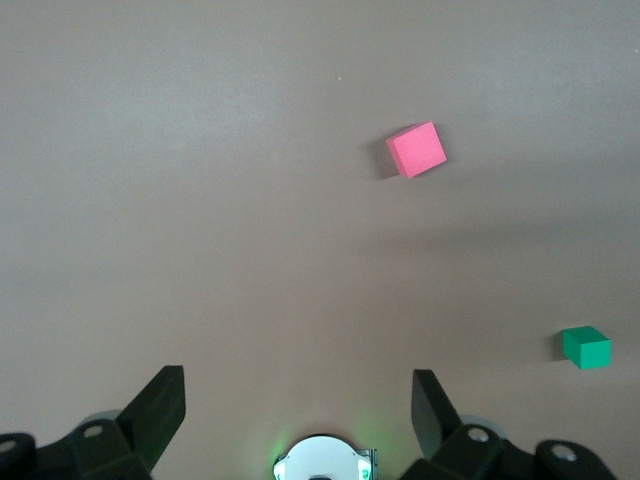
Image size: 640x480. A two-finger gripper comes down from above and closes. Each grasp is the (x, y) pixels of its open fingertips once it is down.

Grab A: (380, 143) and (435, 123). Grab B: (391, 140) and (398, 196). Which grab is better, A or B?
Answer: A

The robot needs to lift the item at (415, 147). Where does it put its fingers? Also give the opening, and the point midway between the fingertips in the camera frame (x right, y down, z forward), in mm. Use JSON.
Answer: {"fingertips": [[401, 123], [426, 174]], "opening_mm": 84, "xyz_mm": [134, -139, 569]}

